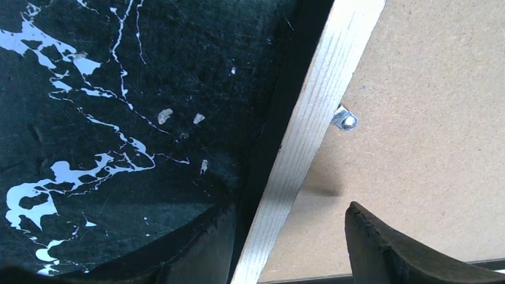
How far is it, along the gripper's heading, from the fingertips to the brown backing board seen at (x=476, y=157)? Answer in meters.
0.031 m

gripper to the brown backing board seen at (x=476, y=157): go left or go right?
Right

